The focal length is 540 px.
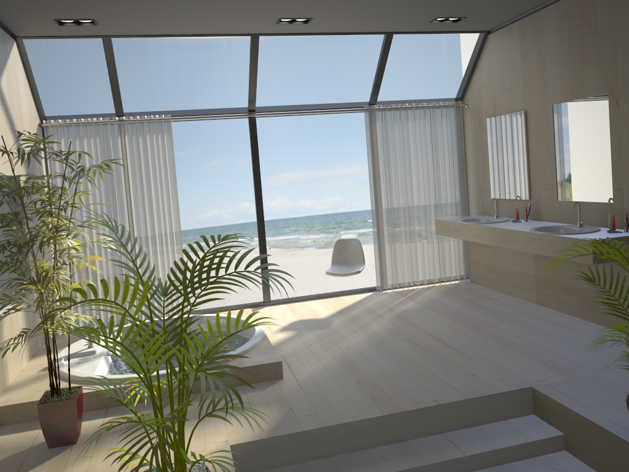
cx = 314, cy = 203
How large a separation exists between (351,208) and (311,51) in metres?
4.83

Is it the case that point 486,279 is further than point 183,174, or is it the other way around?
point 183,174

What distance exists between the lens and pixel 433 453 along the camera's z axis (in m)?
2.96

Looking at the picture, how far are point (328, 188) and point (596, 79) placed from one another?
39.8 feet

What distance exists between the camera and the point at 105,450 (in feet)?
9.57

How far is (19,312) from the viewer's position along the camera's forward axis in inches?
161

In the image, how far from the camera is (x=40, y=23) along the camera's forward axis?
4.34m

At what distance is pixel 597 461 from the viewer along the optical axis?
2.82 metres

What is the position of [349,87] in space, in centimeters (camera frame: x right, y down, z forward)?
(105, -345, 1623)

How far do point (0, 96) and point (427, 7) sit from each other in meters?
3.52

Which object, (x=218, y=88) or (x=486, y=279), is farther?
(x=218, y=88)

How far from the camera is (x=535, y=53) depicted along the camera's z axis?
5.06 metres

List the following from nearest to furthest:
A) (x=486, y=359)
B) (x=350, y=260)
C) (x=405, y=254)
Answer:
(x=486, y=359) → (x=350, y=260) → (x=405, y=254)

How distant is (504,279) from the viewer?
564cm

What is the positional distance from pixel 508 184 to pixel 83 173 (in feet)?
13.5

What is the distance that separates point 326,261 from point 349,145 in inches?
140

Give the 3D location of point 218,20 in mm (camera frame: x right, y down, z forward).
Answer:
(-819, -1556, 4631)

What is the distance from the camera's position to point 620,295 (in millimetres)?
2727

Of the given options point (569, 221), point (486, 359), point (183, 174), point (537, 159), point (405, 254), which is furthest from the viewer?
point (183, 174)

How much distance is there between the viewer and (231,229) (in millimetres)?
16045

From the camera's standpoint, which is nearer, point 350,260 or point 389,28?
point 389,28

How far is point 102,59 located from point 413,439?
46.3 feet

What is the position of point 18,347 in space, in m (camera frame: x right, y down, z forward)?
(-2.17, 1.05, 3.97)
